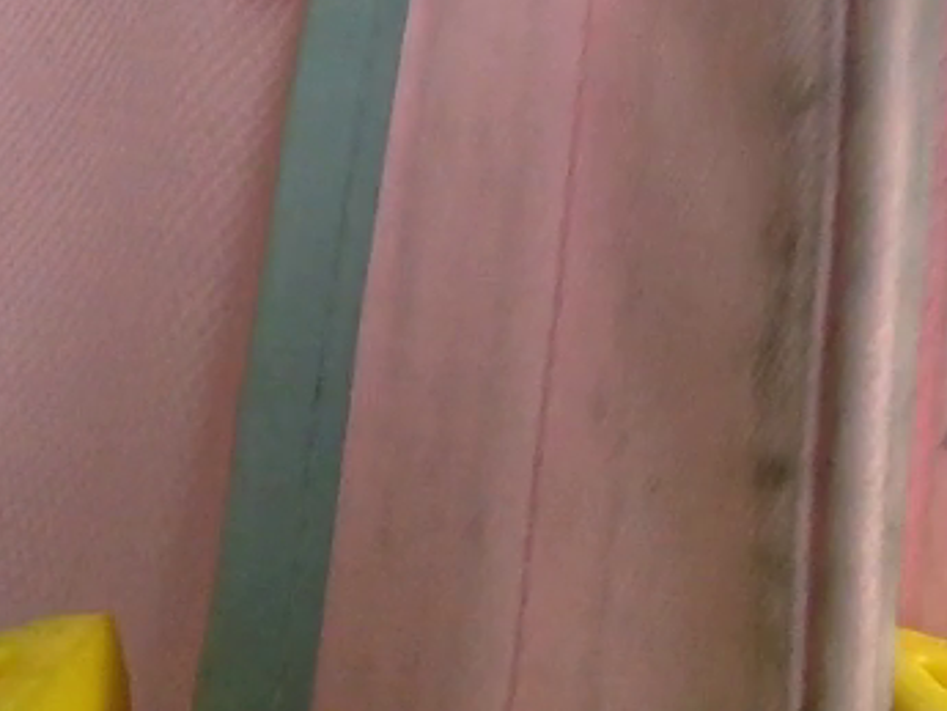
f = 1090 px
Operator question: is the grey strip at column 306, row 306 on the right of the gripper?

No

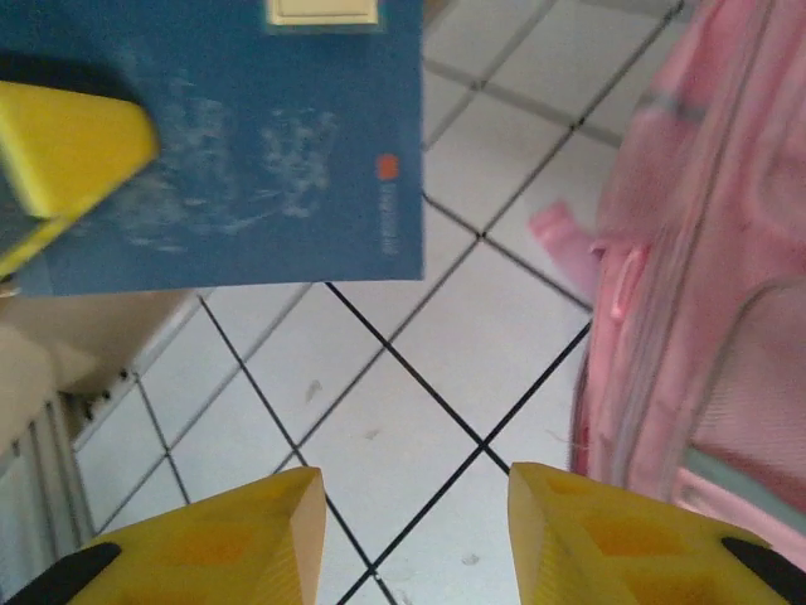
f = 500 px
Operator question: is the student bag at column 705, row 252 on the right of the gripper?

Yes

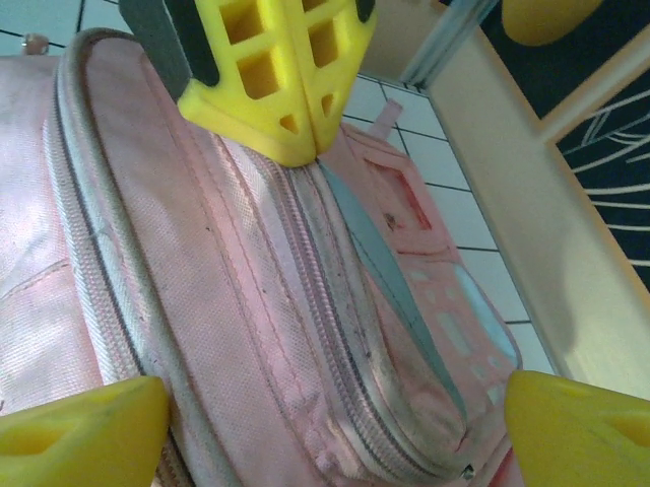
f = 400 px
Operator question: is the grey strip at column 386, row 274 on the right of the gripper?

Yes

